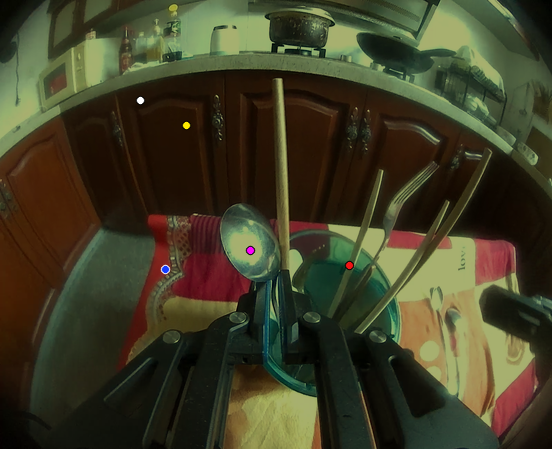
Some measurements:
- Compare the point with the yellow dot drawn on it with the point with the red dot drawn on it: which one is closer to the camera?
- The point with the red dot drawn on it.
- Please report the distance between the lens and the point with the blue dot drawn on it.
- About 29.6cm.
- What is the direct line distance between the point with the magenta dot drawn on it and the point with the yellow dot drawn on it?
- About 62.1cm.
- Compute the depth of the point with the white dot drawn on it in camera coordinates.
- About 49.9cm.
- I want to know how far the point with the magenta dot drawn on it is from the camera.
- About 11.2cm.
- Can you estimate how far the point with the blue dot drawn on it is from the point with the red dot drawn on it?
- About 26.5cm.
